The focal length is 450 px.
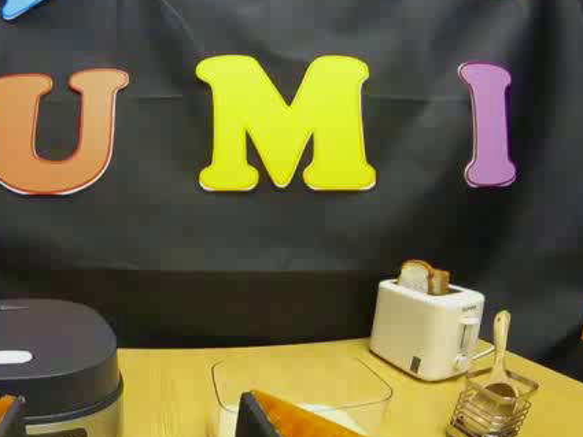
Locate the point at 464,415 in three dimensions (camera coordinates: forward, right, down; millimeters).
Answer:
(420, 217, 239)

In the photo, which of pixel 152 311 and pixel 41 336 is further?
pixel 152 311

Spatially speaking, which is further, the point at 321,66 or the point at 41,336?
the point at 321,66

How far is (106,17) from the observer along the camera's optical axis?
2.467ft

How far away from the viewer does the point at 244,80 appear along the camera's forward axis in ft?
2.503

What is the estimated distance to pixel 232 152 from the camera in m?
0.767

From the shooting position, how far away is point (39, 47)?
738mm

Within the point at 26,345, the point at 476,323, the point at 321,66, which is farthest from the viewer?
the point at 321,66

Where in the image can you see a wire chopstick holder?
(491,414)

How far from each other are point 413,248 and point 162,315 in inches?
19.54

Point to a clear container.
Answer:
(305,393)

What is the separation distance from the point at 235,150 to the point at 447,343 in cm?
51.7

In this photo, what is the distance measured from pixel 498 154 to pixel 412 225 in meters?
0.235

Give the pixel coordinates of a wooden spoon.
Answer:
(501, 339)

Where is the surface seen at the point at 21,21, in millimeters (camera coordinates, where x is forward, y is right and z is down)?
(743, -562, -522)

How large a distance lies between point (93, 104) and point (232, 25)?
32.4 cm

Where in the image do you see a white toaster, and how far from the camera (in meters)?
[425,328], 0.648 meters

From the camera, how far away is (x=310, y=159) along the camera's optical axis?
0.786m

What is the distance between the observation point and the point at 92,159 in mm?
726

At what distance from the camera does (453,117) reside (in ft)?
2.588

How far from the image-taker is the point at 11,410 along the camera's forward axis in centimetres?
10.9
